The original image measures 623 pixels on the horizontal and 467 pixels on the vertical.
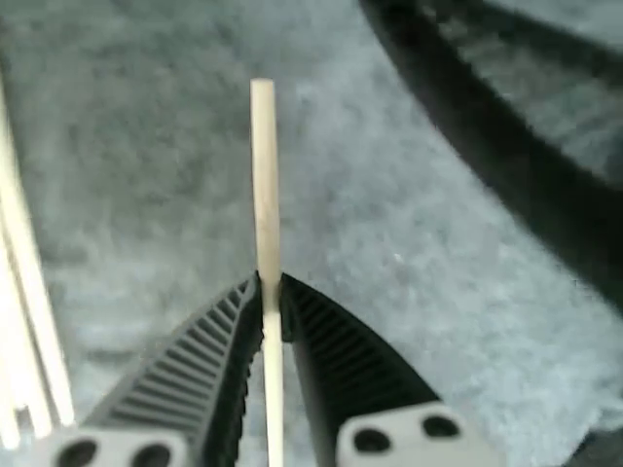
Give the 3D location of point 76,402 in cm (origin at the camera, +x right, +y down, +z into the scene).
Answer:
(-9.2, 6.5, 17.4)

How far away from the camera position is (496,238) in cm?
14.2

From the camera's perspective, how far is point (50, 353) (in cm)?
15.5

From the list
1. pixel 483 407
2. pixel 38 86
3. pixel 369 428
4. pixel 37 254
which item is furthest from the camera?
pixel 483 407

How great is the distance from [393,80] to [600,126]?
0.195ft

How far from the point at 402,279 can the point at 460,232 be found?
25mm

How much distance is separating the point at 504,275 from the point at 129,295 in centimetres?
12.8

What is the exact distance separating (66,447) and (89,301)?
88 mm

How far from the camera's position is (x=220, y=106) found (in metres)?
0.114

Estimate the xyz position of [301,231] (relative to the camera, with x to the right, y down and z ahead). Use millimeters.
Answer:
(-3, -2, 137)

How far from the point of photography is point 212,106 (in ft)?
0.373

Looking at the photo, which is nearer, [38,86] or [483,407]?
[38,86]

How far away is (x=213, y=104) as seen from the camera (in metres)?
0.114

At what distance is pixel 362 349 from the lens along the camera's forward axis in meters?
0.094

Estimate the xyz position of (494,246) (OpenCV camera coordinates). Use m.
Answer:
(0.060, 0.003, 0.144)

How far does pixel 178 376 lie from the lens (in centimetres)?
9.0

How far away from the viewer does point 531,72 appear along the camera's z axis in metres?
0.111

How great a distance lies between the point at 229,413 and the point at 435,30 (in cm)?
9.7

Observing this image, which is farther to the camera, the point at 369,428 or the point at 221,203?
the point at 221,203

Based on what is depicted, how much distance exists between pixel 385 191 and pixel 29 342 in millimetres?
128

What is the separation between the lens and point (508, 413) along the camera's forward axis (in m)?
0.192

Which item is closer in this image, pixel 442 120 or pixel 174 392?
pixel 174 392

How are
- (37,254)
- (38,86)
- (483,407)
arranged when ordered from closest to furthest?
(38,86) < (37,254) < (483,407)
